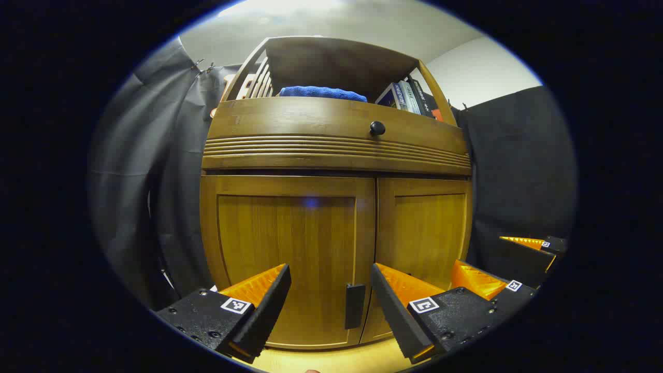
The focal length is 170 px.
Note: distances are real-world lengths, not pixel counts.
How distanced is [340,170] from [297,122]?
4.39 inches

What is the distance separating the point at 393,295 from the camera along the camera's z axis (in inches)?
3.31

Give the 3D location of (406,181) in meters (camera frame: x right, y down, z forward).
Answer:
(0.132, -0.017, 0.273)

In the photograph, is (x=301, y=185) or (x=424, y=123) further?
(x=424, y=123)

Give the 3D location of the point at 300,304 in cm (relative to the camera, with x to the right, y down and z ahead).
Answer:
(-5.6, 23.3, 22.6)

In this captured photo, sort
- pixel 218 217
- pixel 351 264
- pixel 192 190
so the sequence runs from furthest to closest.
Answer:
pixel 192 190 > pixel 351 264 > pixel 218 217

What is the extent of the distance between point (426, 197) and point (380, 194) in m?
0.106

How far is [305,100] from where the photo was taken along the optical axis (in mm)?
247

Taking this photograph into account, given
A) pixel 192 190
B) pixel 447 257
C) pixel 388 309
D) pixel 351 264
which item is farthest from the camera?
pixel 192 190

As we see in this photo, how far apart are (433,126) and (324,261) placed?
0.386m

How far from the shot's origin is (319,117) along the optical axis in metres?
0.248

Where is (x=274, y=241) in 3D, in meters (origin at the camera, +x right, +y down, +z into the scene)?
(-0.085, 0.088, 0.226)

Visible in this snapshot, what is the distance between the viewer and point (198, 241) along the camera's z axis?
482 millimetres

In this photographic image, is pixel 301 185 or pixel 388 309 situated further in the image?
pixel 301 185

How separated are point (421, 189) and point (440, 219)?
0.094 metres

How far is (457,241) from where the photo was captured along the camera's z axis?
0.983 feet

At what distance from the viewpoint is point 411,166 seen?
0.889 ft

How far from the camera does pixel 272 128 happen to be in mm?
230

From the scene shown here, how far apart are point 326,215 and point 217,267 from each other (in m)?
0.213

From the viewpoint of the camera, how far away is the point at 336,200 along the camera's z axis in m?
0.247

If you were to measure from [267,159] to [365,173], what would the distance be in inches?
6.08

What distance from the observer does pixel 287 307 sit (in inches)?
8.68

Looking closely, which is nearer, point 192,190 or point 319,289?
point 319,289
